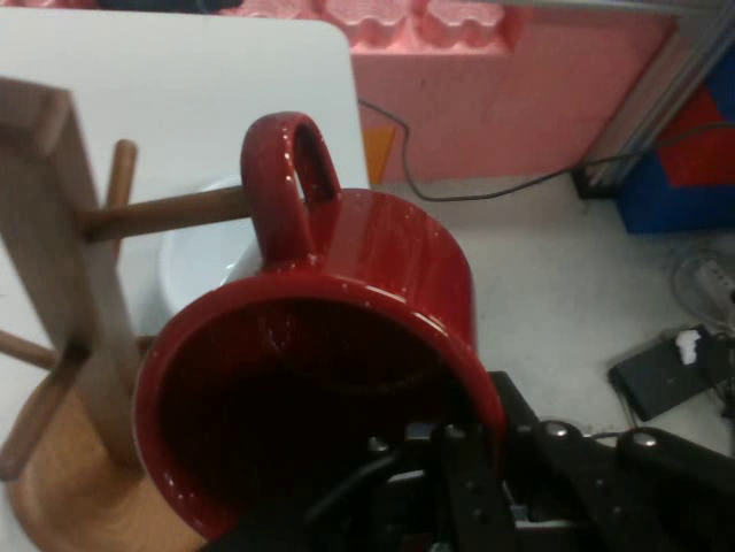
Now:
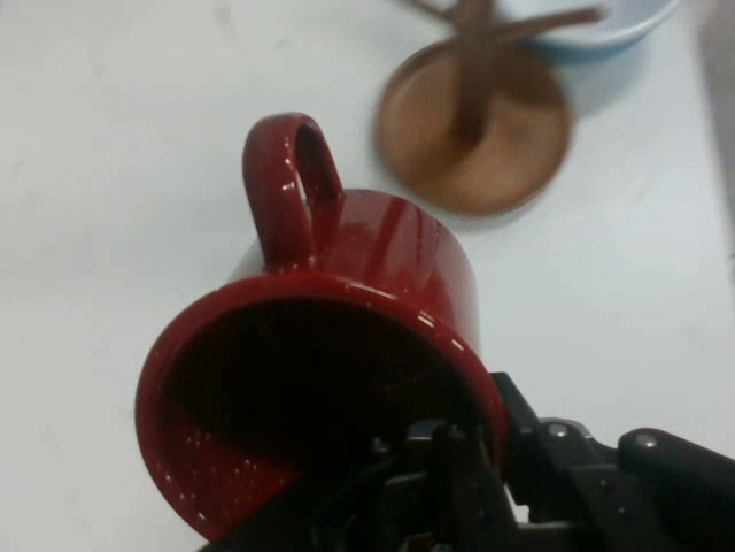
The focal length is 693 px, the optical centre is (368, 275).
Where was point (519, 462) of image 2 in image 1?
on the gripper
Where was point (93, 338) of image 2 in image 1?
out of view
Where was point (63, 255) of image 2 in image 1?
out of view
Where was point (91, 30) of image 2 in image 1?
out of view
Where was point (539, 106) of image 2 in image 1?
hidden
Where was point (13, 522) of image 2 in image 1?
out of view
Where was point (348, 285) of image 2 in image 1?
moved
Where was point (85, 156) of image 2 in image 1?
out of view
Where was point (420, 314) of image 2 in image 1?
moved
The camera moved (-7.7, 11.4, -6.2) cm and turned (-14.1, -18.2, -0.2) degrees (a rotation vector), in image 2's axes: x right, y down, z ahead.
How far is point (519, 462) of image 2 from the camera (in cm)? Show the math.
In image 1: it moves with the camera, so can't triangulate
Estimated depth ≈ 14.3 cm
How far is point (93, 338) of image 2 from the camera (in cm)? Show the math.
In image 1: out of view, so can't triangulate
Estimated depth ≈ 52.0 cm
